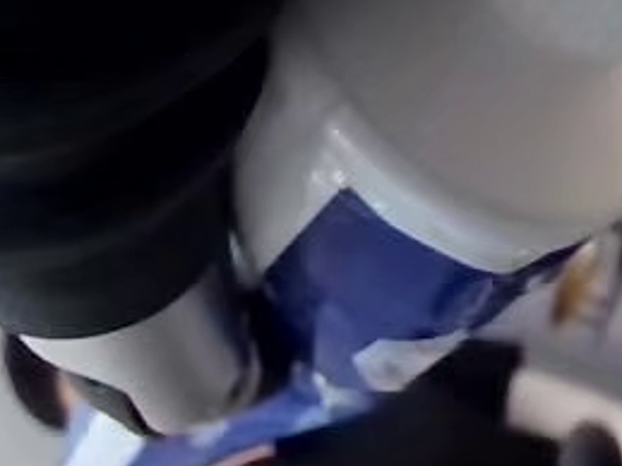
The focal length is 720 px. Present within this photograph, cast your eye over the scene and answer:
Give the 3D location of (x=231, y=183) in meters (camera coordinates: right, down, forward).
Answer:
(-0.008, -0.005, 0.081)

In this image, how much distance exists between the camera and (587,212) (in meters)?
0.068

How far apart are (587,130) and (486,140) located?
0.033ft

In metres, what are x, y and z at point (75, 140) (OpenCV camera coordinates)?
(-0.019, -0.008, 0.064)

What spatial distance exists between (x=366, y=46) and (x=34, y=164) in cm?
3.1

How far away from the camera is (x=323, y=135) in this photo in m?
0.073

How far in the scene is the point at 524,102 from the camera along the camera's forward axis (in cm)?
6.7

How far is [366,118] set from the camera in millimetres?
71

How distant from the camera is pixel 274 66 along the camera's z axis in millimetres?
71

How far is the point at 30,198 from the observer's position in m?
0.069

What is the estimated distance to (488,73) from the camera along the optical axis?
0.224 feet

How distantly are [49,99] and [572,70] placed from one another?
4.5 centimetres

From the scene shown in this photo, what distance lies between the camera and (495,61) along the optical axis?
0.223 ft

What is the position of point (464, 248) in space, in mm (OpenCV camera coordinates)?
(15, 2, 70)

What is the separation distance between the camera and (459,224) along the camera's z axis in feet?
0.222

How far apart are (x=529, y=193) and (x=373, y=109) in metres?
0.017
